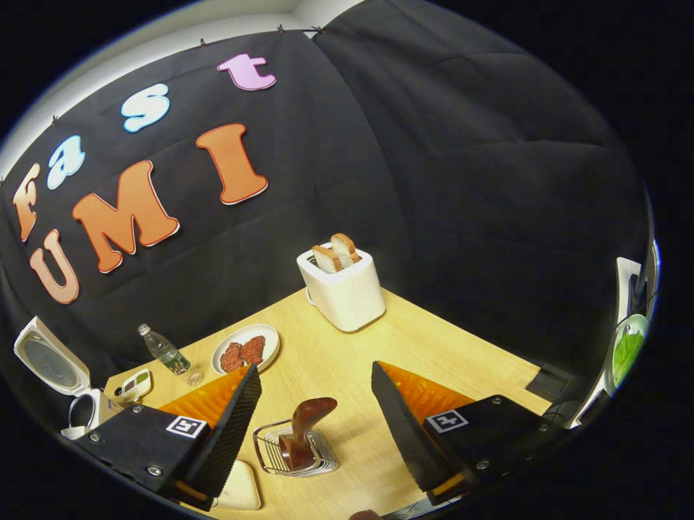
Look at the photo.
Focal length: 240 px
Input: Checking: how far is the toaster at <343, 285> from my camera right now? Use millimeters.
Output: 420mm
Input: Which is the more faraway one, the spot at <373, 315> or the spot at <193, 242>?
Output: the spot at <193, 242>
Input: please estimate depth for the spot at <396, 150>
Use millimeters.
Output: 731mm
